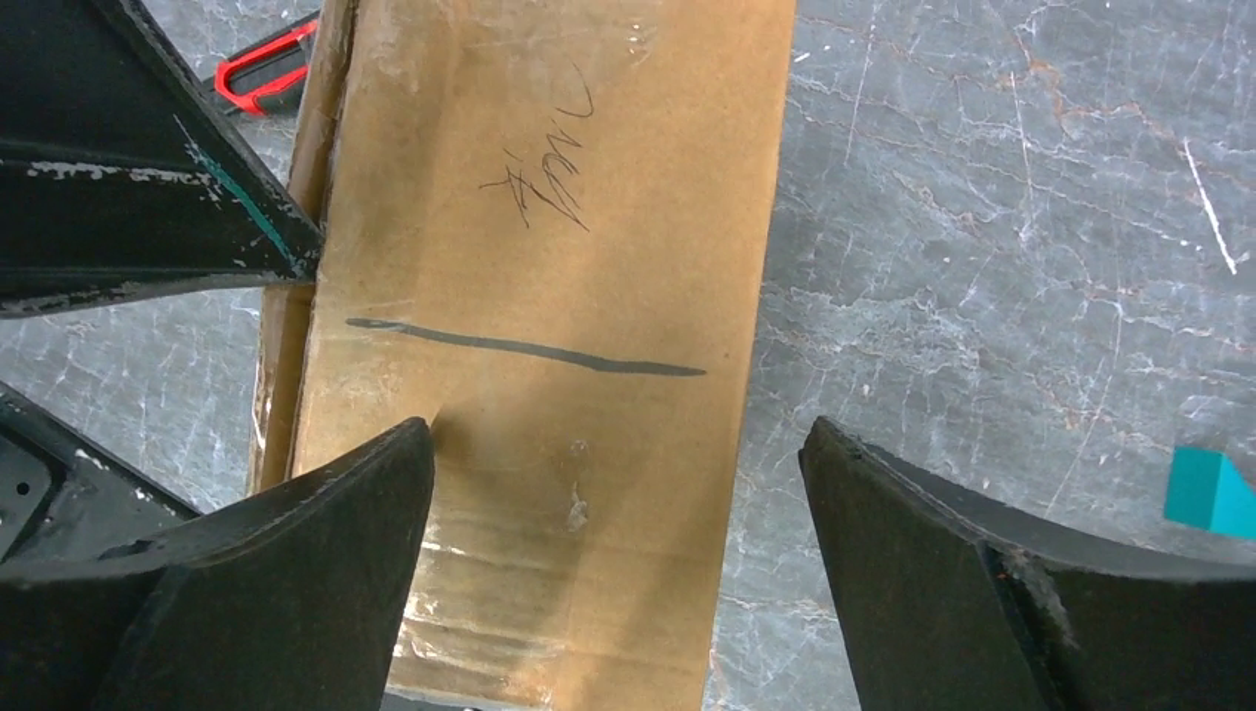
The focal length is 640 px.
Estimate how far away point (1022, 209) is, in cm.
31.0
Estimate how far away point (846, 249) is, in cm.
31.0
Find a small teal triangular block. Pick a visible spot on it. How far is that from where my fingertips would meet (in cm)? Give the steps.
Where the fingertips would meet: at (617, 429), depth ≈ 15.0 cm
Small teal triangular block: at (1210, 502), depth ≈ 28.2 cm
Ahead = object depth − fingertip depth = 28.2 − 15.0 = 13.2 cm
Right of the fingertips ≈ 26.2 cm
Down from the fingertips ≈ 4.8 cm
Total distance = √(ahead² + right² + down²) = √(13.2² + 26.2² + 4.8²) = 29.7 cm
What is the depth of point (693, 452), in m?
0.15
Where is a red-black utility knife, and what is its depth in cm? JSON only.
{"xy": [255, 85], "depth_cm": 30.2}
